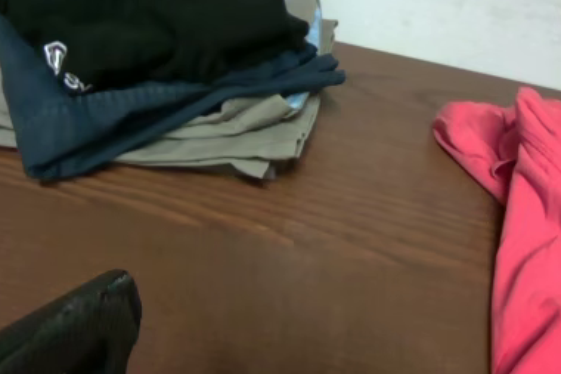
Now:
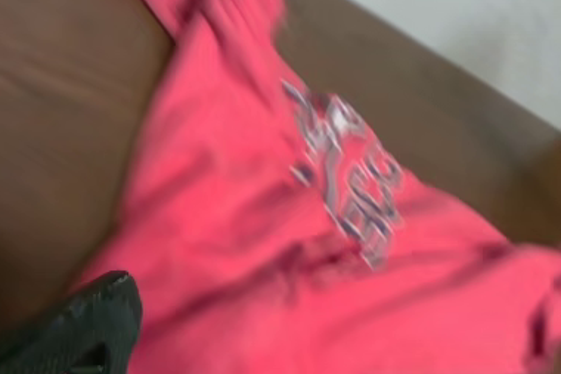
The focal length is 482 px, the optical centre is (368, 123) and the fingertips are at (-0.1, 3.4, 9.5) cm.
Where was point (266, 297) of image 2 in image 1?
out of view
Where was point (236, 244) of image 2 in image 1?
out of view
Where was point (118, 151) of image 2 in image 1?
[481, 314]
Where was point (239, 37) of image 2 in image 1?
[557, 187]
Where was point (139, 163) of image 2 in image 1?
[500, 323]
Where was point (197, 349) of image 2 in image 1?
out of view
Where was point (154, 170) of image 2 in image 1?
[514, 330]
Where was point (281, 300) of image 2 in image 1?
out of view
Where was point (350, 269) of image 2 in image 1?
out of view
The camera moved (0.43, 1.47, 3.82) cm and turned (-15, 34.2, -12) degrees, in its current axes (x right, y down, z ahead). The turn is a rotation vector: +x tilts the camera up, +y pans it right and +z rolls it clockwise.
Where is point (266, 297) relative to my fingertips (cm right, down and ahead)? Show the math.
In image 1: out of view, so can't triangulate
Estimated depth ≈ 24.3 cm
Right of the camera = (x - centre x) * depth / focal length = (266 - 368) * 24.3 / 482 = -5.1 cm
Down from the camera = (y - centre y) * depth / focal length = (297 - 123) * 24.3 / 482 = 8.8 cm
Offset = (right, down, depth) - fingertips = (-5.1, 8.8, 24.3) - (-0.1, 3.4, 9.5) = (-5.0, 5.4, 14.8) cm
Between the fingers? no
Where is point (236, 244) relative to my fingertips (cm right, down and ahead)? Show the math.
In image 1: out of view, so can't triangulate
Estimated depth ≈ 26.3 cm
Right of the camera = (x - centre x) * depth / focal length = (236 - 368) * 26.3 / 482 = -7.2 cm
Down from the camera = (y - centre y) * depth / focal length = (244 - 123) * 26.3 / 482 = 6.6 cm
Offset = (right, down, depth) - fingertips = (-7.2, 6.6, 26.3) - (-0.1, 3.4, 9.5) = (-7.1, 3.2, 16.8) cm
Between the fingers? no
